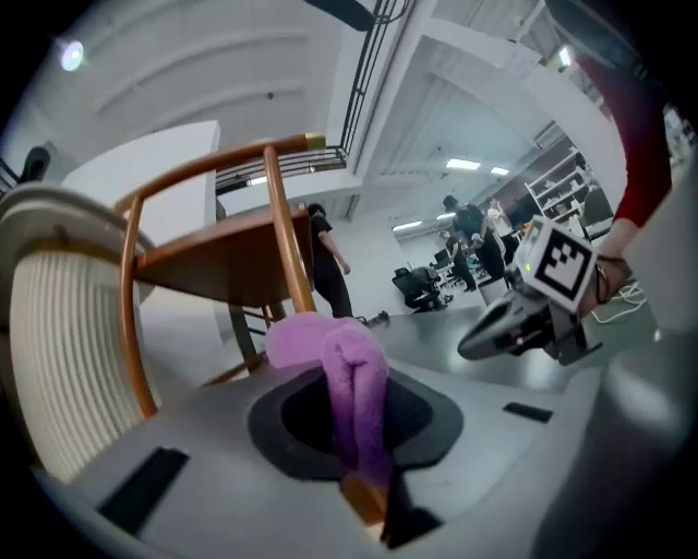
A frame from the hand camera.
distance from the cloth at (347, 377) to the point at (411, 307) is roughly 2.97 m
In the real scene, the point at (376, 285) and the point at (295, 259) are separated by 3.24 m, point to point.
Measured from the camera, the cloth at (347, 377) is 0.08 m away.
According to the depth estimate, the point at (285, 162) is 2.41 m from the camera.
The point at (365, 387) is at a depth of 0.08 m.
